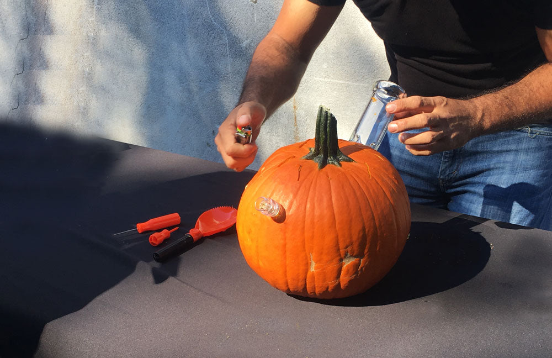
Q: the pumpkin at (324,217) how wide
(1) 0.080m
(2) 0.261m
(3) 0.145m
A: (2)
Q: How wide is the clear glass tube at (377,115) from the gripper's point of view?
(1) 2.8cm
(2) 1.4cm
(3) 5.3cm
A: (3)
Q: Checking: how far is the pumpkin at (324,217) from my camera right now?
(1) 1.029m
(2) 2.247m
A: (1)
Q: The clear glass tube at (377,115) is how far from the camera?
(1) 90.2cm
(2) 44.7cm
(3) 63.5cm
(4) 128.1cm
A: (4)
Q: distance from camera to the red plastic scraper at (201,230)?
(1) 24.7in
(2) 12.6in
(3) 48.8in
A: (3)
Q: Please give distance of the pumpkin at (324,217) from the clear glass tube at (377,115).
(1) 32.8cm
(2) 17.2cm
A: (1)
